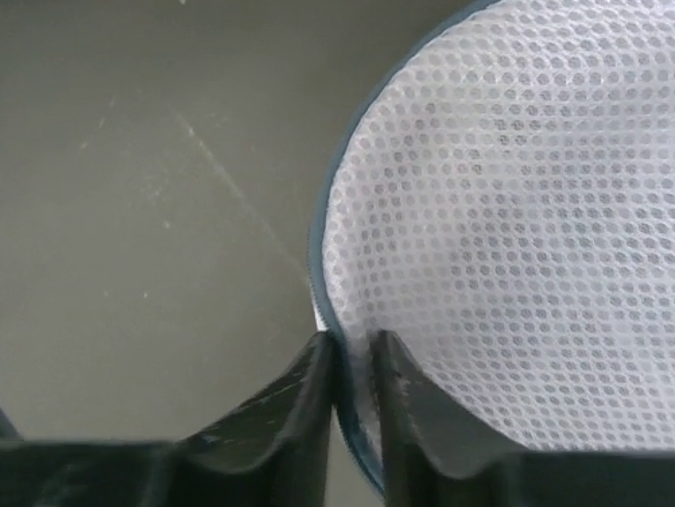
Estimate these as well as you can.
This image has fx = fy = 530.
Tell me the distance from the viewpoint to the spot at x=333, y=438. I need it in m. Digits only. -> 0.27
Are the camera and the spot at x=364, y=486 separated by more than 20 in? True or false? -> false
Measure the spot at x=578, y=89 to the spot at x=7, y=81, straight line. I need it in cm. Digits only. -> 31
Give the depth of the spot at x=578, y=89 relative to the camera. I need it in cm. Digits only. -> 13
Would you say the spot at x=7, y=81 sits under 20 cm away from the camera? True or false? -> false
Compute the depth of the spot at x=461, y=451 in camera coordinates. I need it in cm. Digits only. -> 7
